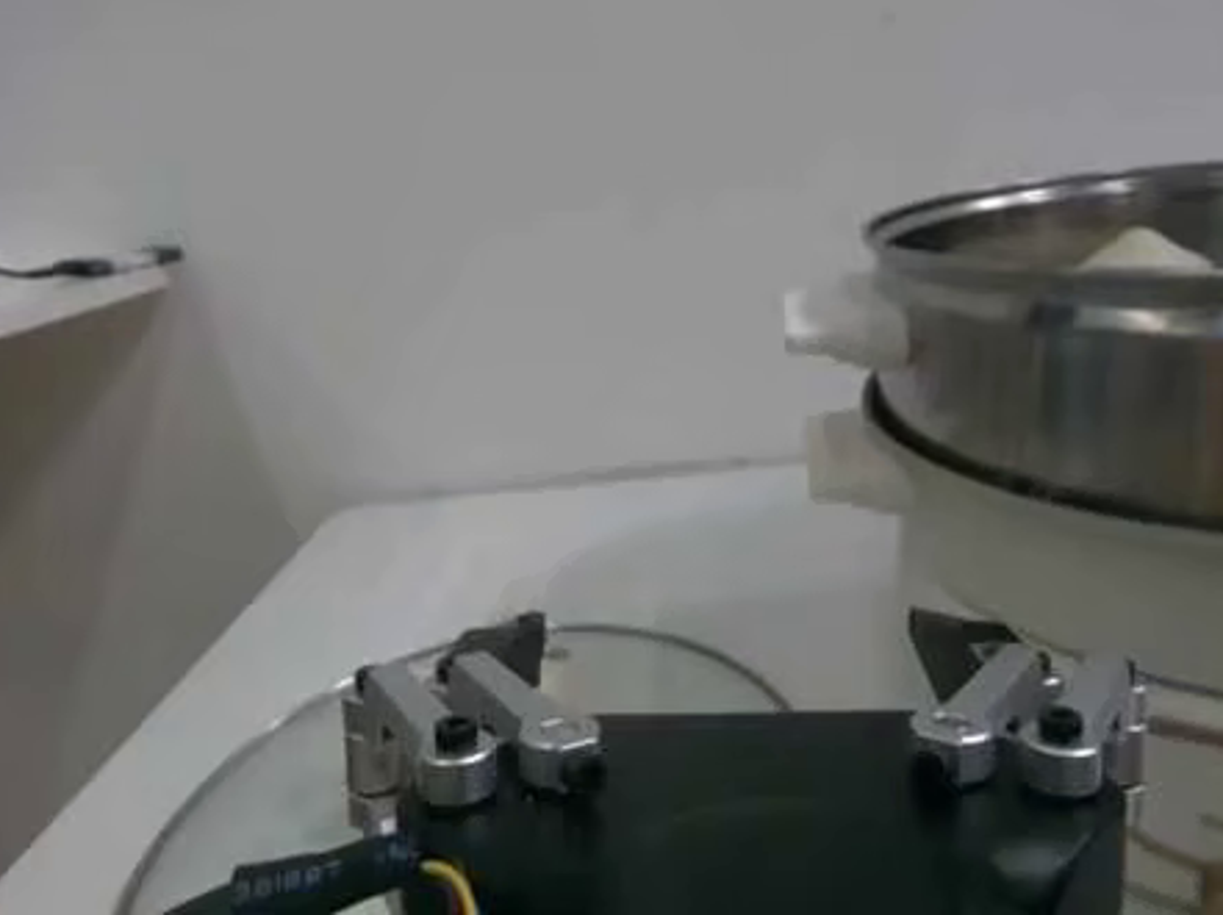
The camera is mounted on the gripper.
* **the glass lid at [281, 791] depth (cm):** 41.6
